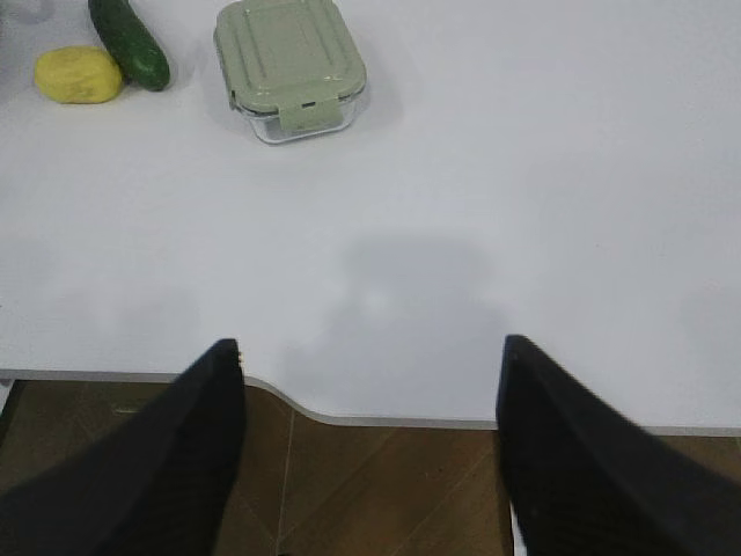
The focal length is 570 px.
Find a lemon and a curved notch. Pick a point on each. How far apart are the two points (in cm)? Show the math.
Lemon: pixel (78, 73), depth ~ 47.2 cm
Curved notch: pixel (312, 411), depth ~ 34.2 cm
Offset in the image plane ~ 31.9 cm
Depth offset = 47.2 - 34.2 = 13.0 cm
Total distance = sqrt(offset in the image plane**2 + depth offset**2) = sqrt(31.9**2 + 13.0**2) = 34.4 cm
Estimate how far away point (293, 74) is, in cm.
42.8
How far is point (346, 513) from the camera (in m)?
1.048
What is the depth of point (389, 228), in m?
0.416
